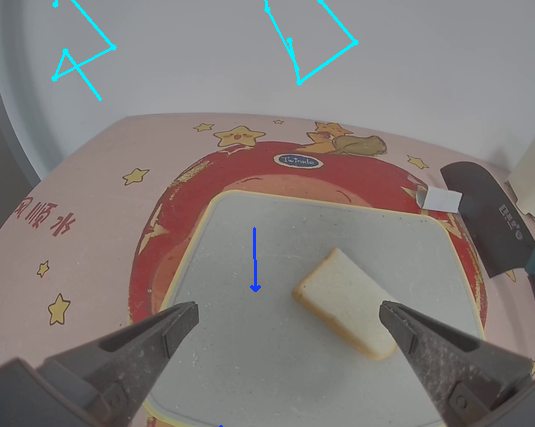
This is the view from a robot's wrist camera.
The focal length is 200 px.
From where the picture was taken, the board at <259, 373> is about 10 cm away.
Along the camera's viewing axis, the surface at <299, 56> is 30 cm out.
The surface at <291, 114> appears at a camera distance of 38 cm.
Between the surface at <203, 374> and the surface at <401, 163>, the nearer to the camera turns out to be the surface at <203, 374>.
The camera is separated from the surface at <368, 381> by 9 cm.
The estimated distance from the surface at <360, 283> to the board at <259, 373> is 9 cm.
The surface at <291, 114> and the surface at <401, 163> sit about 23 cm from each other.
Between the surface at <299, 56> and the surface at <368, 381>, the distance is 45 cm.
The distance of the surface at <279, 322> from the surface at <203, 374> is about 6 cm.
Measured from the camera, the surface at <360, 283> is 13 cm away.
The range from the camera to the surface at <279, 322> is 12 cm.
